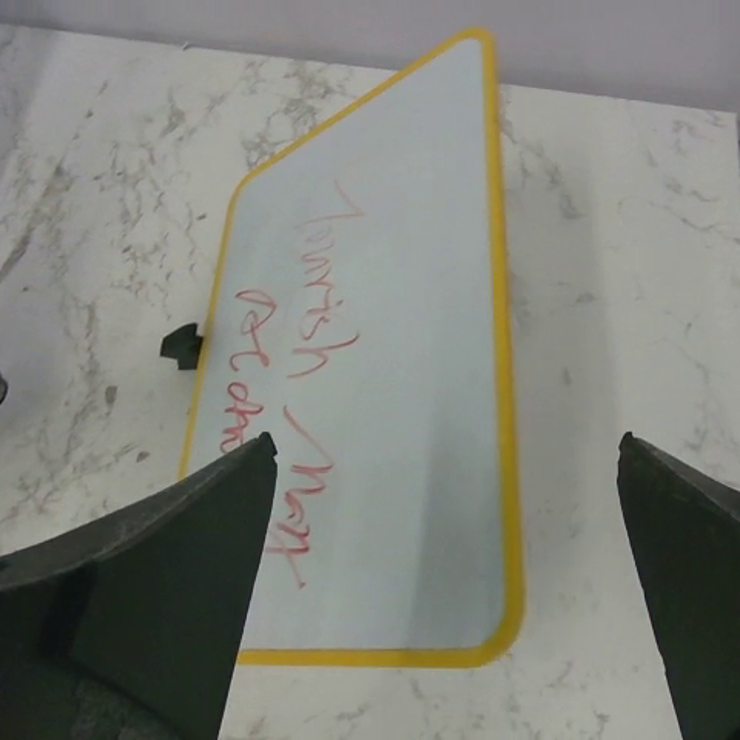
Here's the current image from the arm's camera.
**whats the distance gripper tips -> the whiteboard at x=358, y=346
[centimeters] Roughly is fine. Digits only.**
14

